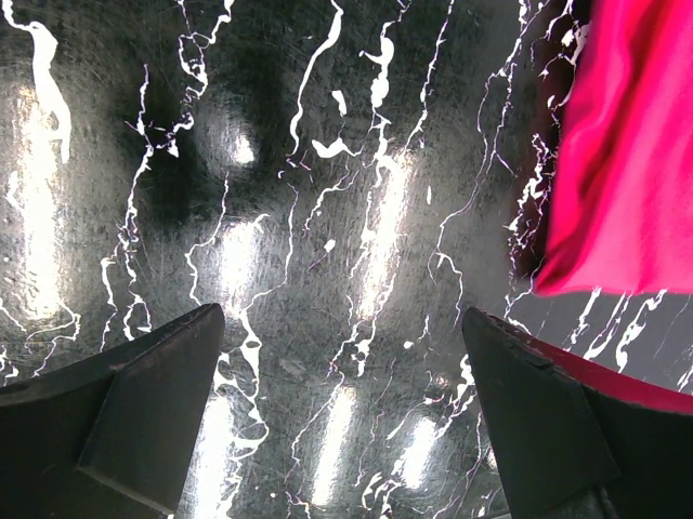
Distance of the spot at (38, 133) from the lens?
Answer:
149 millimeters
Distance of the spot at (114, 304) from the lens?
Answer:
184 millimeters
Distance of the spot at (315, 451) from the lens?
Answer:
270 millimeters
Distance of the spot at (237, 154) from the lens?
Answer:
178 millimeters
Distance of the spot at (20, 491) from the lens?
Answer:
62 millimeters
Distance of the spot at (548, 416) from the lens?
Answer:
90 millimeters
